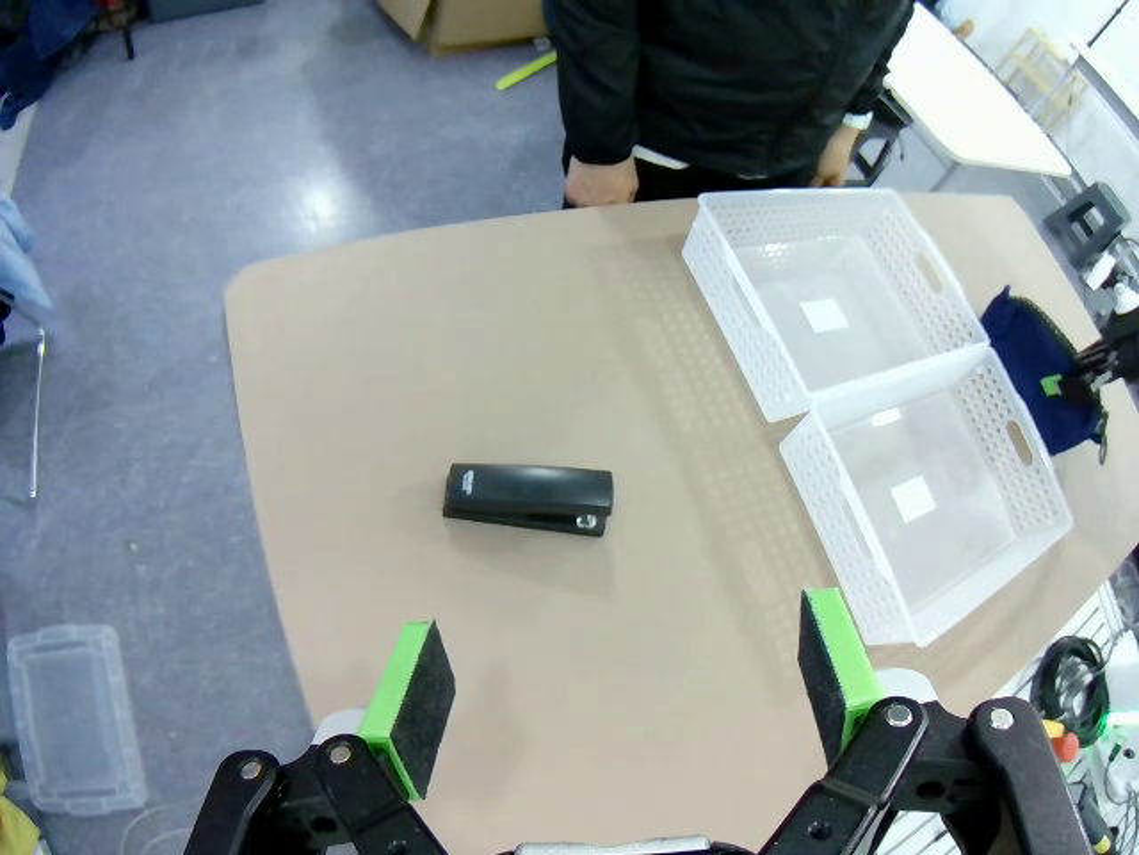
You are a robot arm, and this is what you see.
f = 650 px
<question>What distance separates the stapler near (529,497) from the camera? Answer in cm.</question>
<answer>around 42.7 cm</answer>
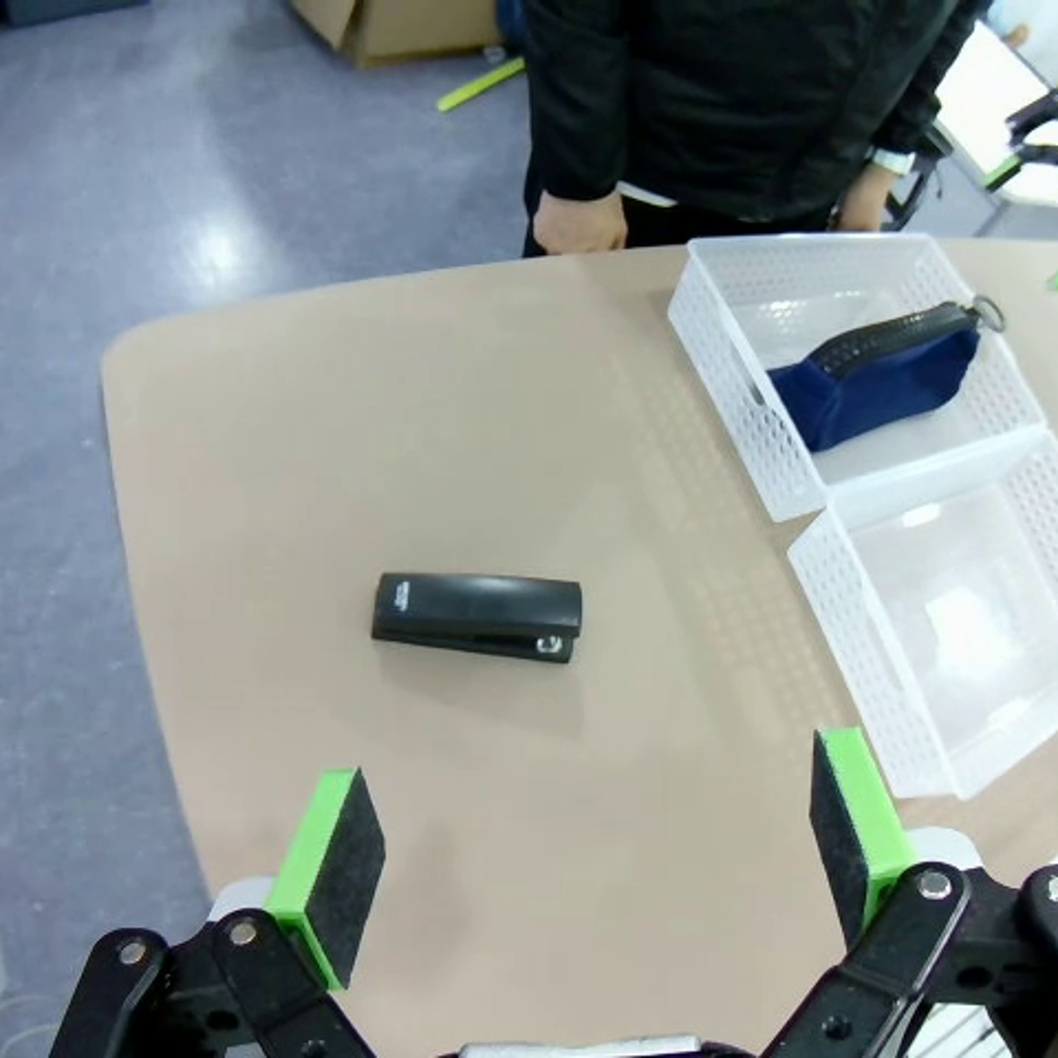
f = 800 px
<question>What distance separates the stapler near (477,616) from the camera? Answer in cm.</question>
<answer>around 42.7 cm</answer>
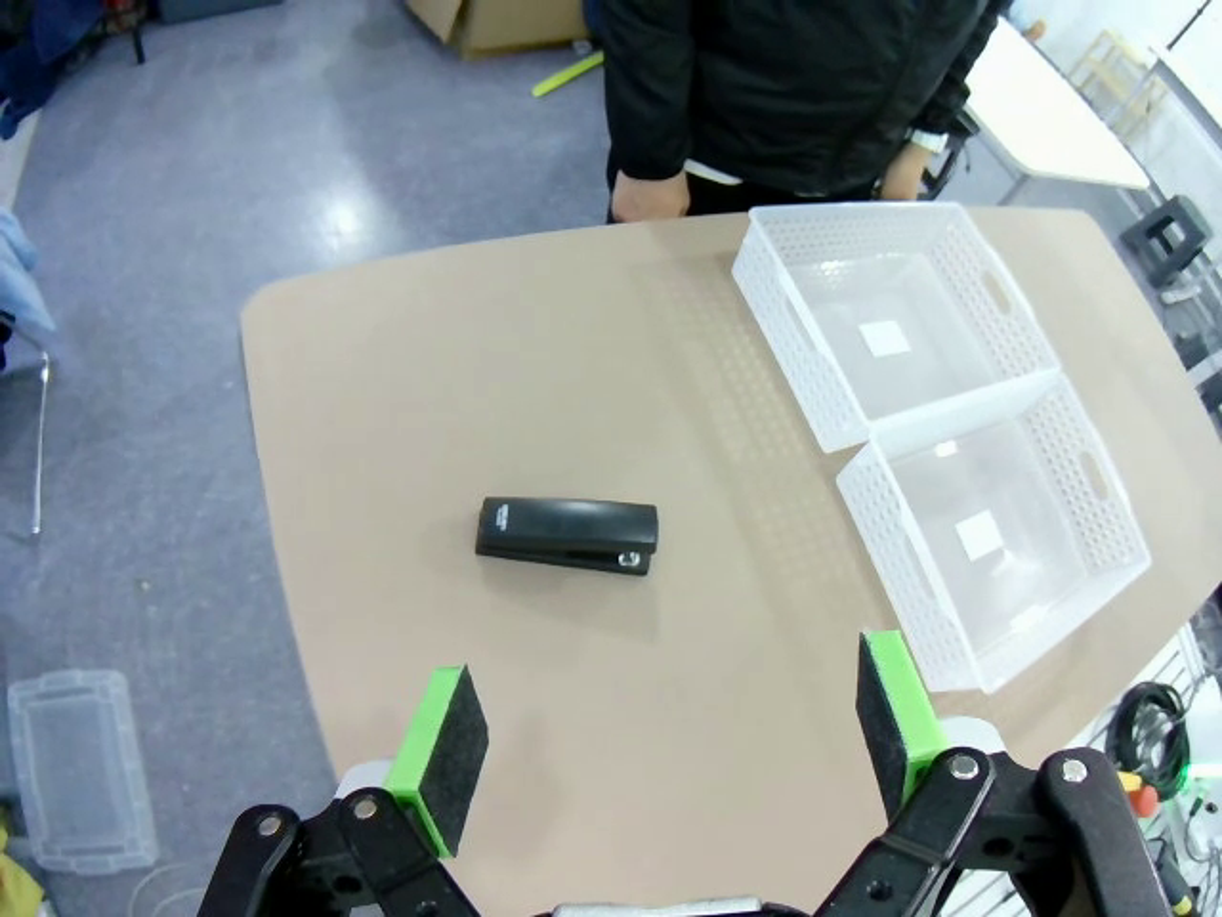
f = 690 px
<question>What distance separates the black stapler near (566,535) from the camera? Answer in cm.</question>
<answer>around 42.7 cm</answer>
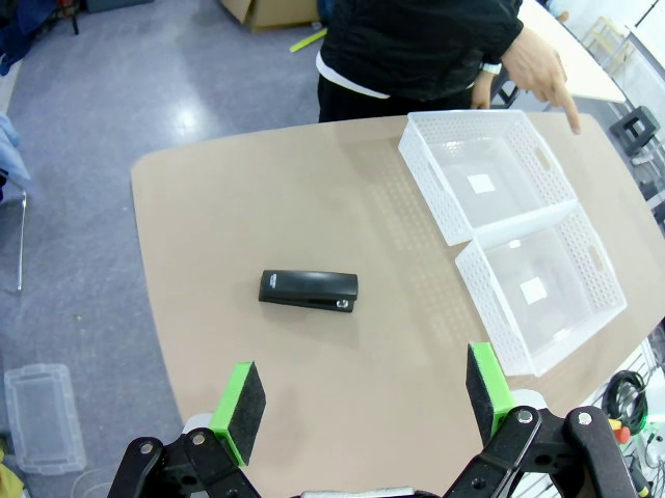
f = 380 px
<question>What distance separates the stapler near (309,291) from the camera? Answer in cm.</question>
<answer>around 42.7 cm</answer>
